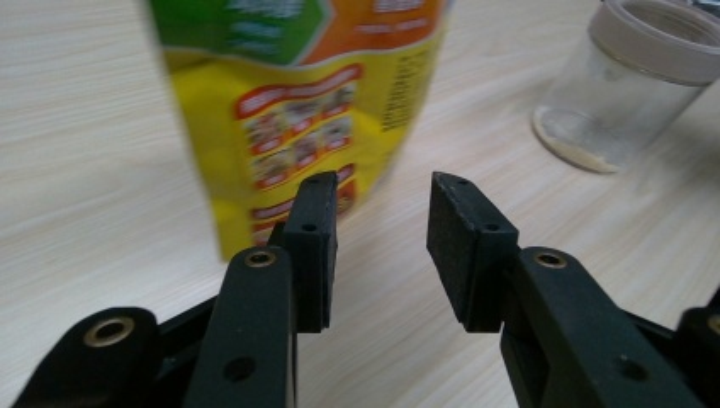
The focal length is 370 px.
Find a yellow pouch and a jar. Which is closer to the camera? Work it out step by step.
Yellow pouch: at (298, 111), depth ≈ 12.7 cm
Jar: at (632, 80), depth ≈ 22.3 cm
Depths: 12.7 < 22.3
Answer: yellow pouch
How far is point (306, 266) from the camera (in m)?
0.08
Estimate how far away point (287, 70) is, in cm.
10.8
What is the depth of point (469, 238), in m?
0.08
